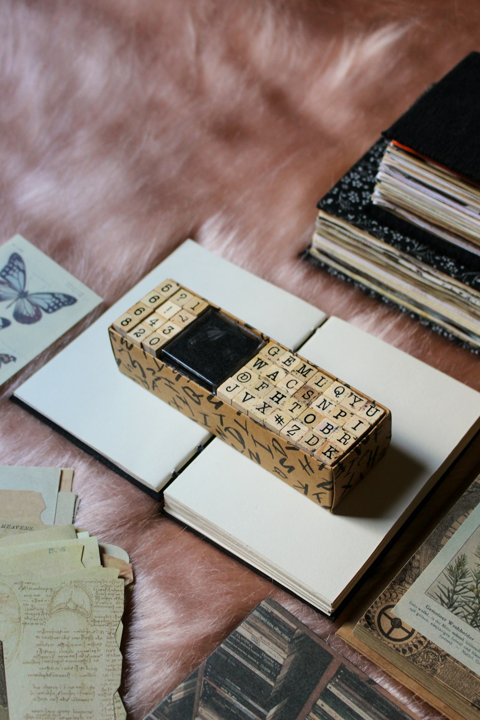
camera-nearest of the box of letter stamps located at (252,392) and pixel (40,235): The box of letter stamps located at (252,392)
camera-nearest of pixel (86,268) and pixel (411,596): Pixel (411,596)
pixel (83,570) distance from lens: 52.5 cm
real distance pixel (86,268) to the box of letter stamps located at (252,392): 19.0 cm
